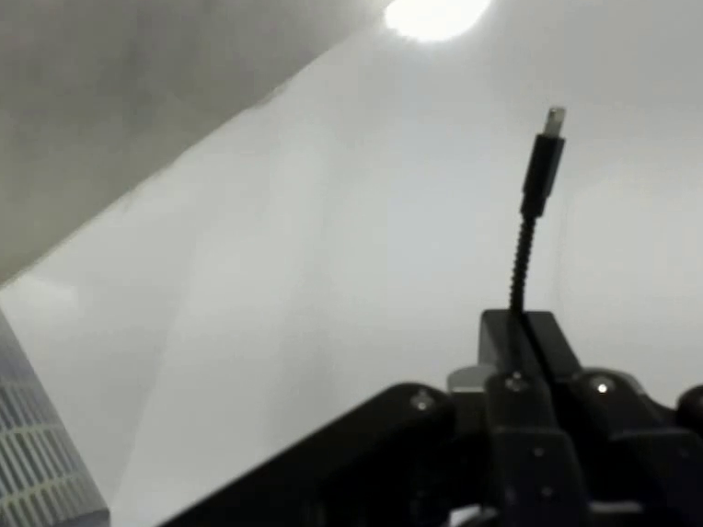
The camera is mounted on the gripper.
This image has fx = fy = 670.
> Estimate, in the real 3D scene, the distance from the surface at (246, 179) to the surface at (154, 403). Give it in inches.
roughly 3.7 in
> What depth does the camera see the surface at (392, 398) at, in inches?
roughly 4.7 in
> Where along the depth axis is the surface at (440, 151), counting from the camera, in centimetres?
roughly 26.6 cm
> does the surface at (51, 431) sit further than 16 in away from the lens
no
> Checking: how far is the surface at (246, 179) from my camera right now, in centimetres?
roughly 27.7 cm
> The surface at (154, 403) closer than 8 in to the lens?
no
